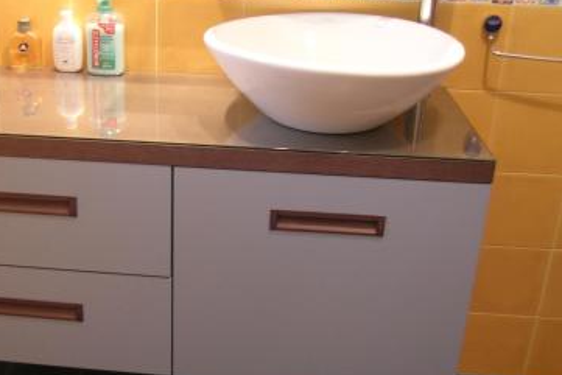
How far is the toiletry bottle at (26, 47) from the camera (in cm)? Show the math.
Edge pixels: (24, 17), (24, 70)
True size ≈ 12.2 cm
Size in the image = 70 - 17 = 53 px
Focal length ≈ 790 px
Depth = focal length * true size / size in the image = 790 * 12.2 / 53 = 181.8 cm
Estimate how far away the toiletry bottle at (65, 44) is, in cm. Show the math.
Edge pixels: (66, 8), (68, 72)
True size ≈ 14.5 cm
Size in the image = sqrt((68 - 66)^2 + (72 - 8)^2) = 64 px
Depth = focal length * true size / size in the image = 790 * 14.5 / 64 = 179.0 cm
